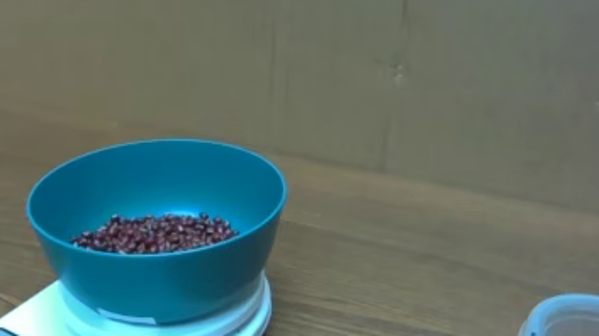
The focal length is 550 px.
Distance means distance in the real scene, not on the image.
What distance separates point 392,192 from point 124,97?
1.330 feet

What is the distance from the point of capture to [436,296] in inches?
17.33

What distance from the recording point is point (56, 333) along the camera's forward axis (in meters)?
0.337

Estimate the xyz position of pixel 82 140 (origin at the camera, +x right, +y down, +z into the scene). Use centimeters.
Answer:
(-29.2, -3.8, 71.1)

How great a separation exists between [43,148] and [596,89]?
61.8 centimetres

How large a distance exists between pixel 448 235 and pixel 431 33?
0.210 meters

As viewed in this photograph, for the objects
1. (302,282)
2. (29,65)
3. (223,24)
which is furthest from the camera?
(29,65)

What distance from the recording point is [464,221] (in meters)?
0.556

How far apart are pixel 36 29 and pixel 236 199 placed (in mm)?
558

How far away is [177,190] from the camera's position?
0.434 meters

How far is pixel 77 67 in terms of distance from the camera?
78.4cm

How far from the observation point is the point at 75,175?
0.387m

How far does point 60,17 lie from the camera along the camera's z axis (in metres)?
0.766

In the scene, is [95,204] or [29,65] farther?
[29,65]

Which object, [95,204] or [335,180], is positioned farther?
[335,180]

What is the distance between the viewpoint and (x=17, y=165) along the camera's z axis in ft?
2.046

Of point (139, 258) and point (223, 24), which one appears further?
point (223, 24)

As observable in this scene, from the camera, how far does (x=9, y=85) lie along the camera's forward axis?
33.66 inches

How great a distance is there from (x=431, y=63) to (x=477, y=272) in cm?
23.2

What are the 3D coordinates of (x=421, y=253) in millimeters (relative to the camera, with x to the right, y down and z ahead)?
(106, 75, 498)

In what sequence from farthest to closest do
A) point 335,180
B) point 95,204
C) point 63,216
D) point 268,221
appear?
point 335,180, point 95,204, point 63,216, point 268,221

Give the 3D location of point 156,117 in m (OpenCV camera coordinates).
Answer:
(-0.201, -0.071, 0.759)

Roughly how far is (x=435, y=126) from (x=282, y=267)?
0.848 ft
